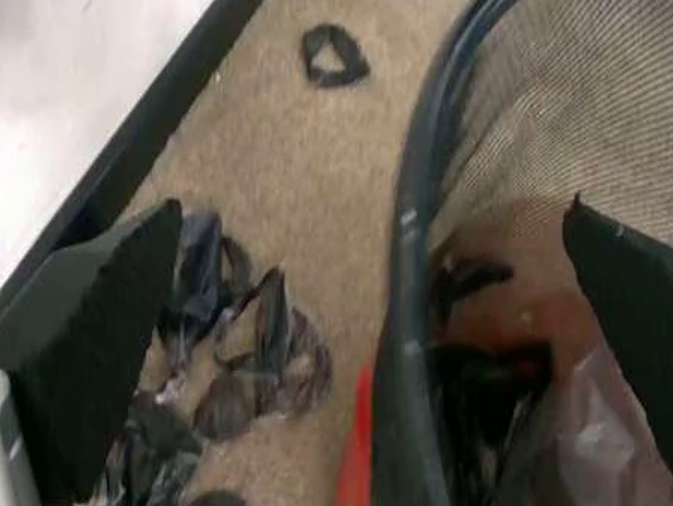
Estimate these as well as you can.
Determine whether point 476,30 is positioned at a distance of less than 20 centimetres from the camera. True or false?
true
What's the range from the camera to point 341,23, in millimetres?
roughly 498 millimetres
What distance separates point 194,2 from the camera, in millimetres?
roughly 379 millimetres
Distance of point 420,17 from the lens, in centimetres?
roughly 52.3 centimetres
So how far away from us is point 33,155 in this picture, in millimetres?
roughly 278 millimetres
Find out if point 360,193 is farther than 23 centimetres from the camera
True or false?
true
